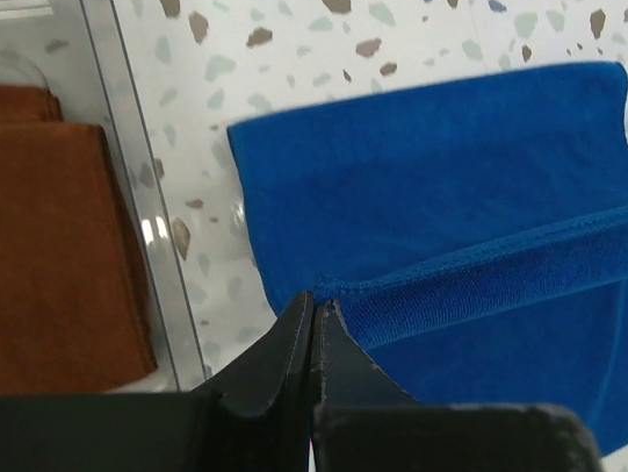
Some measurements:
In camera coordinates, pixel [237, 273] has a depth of 30.1 centimeters.
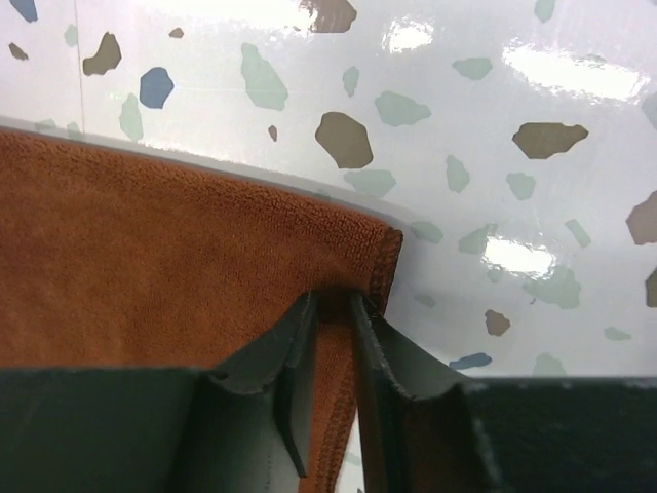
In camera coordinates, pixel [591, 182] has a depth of 12.1 centimeters.
